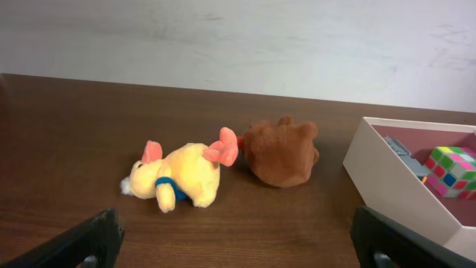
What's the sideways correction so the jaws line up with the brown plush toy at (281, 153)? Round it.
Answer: Right: 2 inches.
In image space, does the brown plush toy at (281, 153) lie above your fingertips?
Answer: Yes.
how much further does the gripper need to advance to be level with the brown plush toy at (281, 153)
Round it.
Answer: 8 inches.
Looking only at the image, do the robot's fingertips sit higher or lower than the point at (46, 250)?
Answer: Higher.
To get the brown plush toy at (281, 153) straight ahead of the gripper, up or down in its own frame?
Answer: Down.
